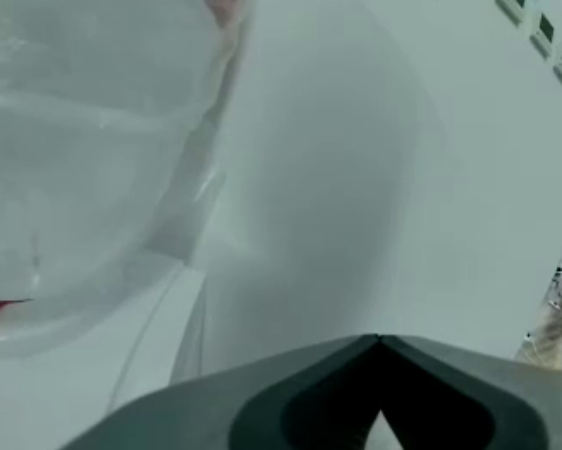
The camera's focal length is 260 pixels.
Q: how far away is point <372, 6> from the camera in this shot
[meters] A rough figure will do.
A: Approximately 0.26 m.
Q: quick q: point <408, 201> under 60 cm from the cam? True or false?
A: True.
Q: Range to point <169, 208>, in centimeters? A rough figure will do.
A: About 29 cm from the camera.
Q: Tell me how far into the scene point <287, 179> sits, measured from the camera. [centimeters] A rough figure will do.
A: About 32 cm.
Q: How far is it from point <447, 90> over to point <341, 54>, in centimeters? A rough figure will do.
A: Looks like 18 cm.
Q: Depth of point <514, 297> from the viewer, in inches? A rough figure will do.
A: I'd say 19 in.
